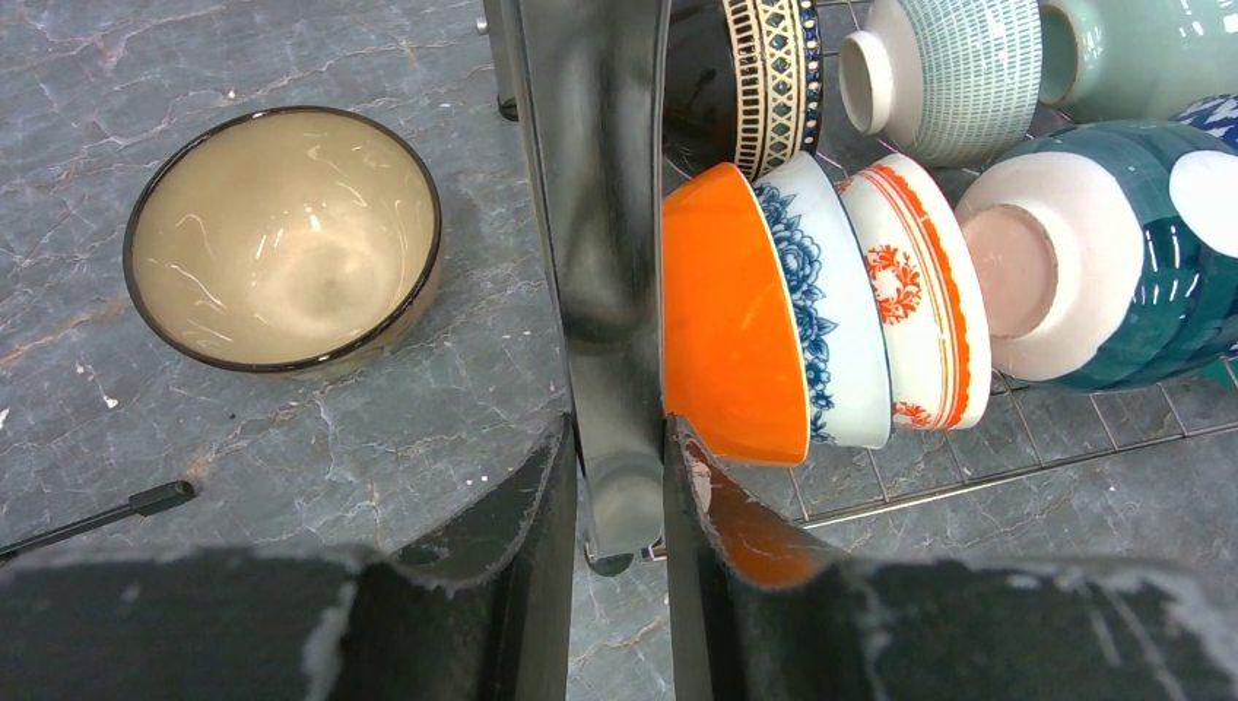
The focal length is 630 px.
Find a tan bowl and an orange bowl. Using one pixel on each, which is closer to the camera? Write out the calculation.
Tan bowl: at (285, 230), depth ≈ 31.3 cm
Orange bowl: at (733, 361), depth ≈ 19.5 cm
Compare the depths: 19.5 < 31.3
Closer to the camera: orange bowl
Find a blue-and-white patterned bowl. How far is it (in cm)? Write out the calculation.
Location: (802, 205)
Edge pixels: (794, 157), (862, 445)
Apparent size = √((862 - 794)² + (445 - 157)²) = 296 px
Physical size ≈ 10.5 cm
Depth = focal length × physical size / apparent size = 630 × 10.5 / 296 = 22.3 cm
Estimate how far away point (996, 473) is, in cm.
32.6
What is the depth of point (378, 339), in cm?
26.2
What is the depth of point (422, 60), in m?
0.384
